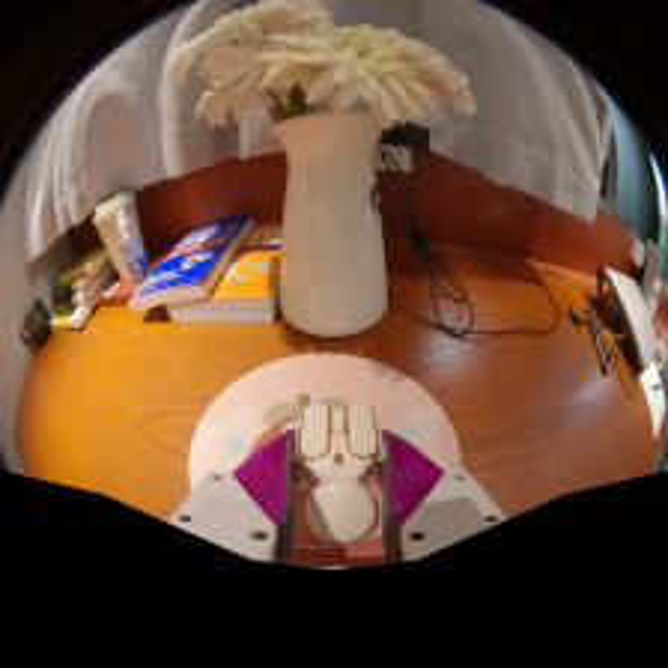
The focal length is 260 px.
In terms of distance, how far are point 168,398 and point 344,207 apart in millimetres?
253

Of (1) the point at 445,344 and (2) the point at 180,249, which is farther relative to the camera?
(2) the point at 180,249

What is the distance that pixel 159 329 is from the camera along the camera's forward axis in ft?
0.983

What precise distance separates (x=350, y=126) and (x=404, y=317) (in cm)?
22.2

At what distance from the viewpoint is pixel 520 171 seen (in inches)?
7.82

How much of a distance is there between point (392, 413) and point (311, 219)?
182 millimetres

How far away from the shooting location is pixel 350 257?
0.769 feet

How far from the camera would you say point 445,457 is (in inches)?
7.22

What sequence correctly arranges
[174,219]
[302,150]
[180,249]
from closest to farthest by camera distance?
[302,150] < [180,249] < [174,219]

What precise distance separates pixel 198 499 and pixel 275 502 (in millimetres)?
30

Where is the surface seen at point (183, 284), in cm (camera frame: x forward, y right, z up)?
(26.6, -17.8, 5.7)

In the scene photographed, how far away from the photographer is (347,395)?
23.1cm

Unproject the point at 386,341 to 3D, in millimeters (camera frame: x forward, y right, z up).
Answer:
(280, 56, -9)

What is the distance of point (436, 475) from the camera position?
0.307 feet

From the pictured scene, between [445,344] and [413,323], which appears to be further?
[413,323]

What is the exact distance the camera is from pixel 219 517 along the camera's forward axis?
65 mm

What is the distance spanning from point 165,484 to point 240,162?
1.482ft

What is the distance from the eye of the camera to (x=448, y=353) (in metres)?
0.265

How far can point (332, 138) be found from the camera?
148 millimetres

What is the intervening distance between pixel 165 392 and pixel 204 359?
60 millimetres

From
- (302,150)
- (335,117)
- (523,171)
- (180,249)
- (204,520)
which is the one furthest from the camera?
(180,249)

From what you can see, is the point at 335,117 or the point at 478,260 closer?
the point at 335,117

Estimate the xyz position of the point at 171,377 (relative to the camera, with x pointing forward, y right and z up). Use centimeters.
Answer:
(24.6, -18.1, -4.9)
